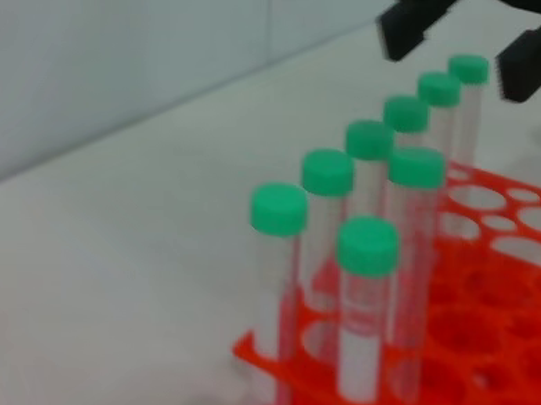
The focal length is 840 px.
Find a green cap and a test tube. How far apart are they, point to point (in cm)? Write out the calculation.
Green cap: at (368, 239), depth: about 28.0 cm
Test tube: at (280, 205), depth: about 29.9 cm
Gap across the image: about 2.9 cm
Depth gap = 29.9 - 28.0 = 1.9 cm
Distance = sqrt(gap across the image^2 + depth gap^2) = sqrt(2.9^2 + 1.9^2) = 3.5 cm
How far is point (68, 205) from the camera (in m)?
0.526
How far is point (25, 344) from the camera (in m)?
0.408
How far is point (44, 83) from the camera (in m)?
0.569
